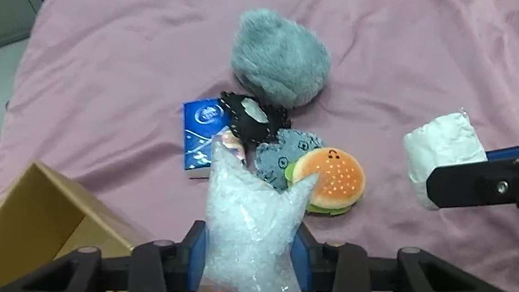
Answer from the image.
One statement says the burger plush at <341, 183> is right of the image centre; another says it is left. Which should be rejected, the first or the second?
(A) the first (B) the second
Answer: (B) the second
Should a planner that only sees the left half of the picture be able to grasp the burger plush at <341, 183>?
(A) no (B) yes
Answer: (A) no
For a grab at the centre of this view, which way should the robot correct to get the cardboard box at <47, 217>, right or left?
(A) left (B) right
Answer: (A) left
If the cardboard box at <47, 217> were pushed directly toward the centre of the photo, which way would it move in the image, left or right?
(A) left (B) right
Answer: (B) right
